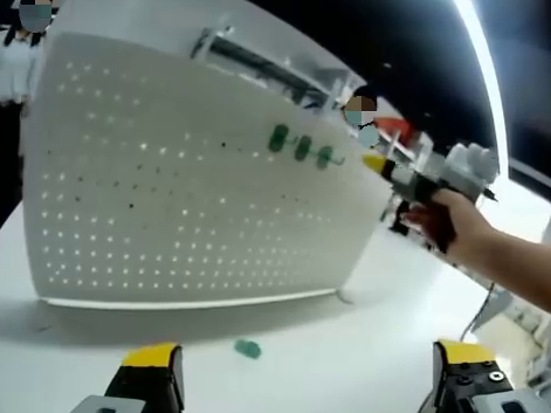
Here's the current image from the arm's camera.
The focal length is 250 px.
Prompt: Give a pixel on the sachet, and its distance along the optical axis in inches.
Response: I can't spot any sachet.

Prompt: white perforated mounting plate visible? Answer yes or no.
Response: yes

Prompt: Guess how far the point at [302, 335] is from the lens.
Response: 17.1 inches or so.

